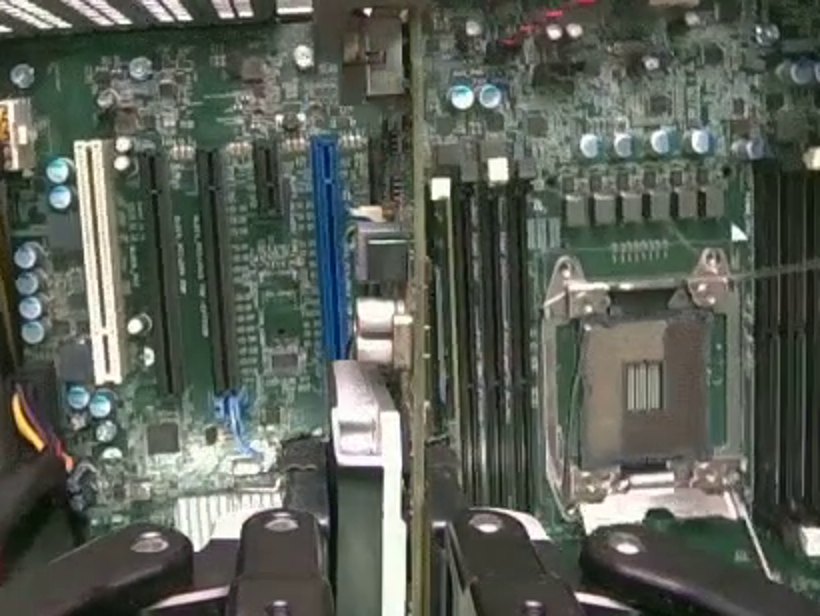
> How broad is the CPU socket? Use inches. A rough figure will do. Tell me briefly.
I'd estimate 3 inches.
